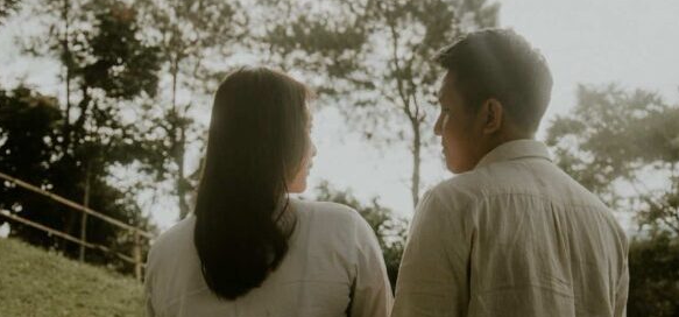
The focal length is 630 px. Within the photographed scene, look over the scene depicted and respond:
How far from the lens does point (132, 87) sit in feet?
81.8

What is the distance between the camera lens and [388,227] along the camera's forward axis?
9993 mm

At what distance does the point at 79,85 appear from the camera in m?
26.7

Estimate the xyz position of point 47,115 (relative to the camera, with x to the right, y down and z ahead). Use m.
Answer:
(-13.33, -1.94, 28.72)

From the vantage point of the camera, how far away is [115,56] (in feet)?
81.5

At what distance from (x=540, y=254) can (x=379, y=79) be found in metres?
21.9

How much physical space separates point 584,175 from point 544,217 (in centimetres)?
2380

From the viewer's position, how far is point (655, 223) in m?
21.9

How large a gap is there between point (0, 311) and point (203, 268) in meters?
9.40

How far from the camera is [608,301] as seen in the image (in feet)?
5.88

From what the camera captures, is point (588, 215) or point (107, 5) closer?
point (588, 215)

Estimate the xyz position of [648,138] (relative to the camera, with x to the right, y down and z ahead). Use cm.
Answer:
(1282, -85, 2582)

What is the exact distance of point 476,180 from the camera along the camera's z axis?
178cm

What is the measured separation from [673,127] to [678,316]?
8000mm

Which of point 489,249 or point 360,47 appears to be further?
point 360,47

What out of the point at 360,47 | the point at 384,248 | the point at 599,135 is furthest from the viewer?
the point at 599,135

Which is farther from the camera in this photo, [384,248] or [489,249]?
[384,248]

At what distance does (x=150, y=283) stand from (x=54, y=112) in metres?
29.3

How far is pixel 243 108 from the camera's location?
1.93m

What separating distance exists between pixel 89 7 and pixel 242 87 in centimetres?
2747

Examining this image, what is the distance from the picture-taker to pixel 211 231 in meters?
1.86

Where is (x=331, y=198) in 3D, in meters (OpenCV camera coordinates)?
(-0.15, 0.75, 11.73)

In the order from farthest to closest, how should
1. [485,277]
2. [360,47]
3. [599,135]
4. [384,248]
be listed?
[599,135]
[360,47]
[384,248]
[485,277]
